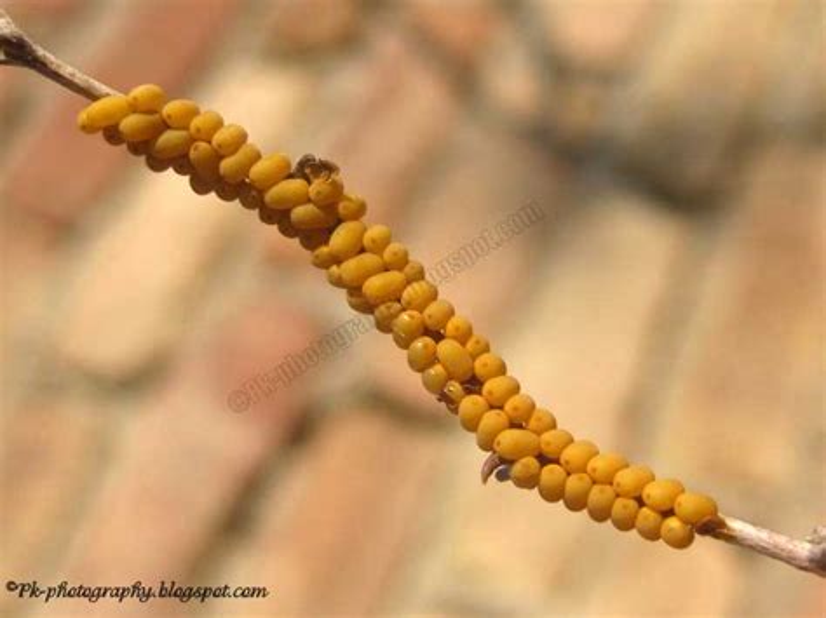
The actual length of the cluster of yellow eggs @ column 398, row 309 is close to 2.6 centimetres.
